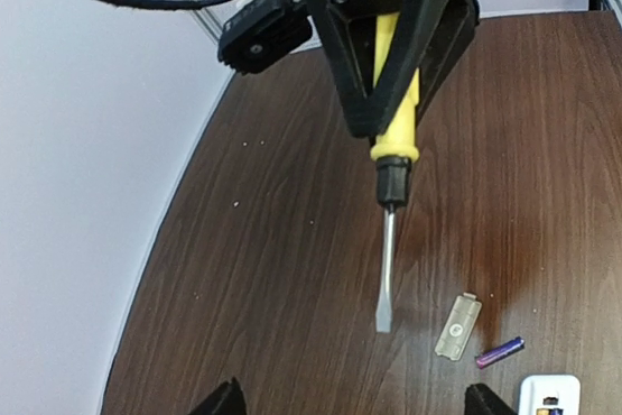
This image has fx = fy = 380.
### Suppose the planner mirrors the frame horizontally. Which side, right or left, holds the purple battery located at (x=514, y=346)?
Left.

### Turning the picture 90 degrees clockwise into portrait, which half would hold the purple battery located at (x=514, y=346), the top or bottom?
Bottom.

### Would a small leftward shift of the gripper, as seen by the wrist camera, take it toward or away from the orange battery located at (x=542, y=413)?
Away from.

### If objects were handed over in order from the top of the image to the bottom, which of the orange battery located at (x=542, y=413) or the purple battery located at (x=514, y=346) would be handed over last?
The orange battery.

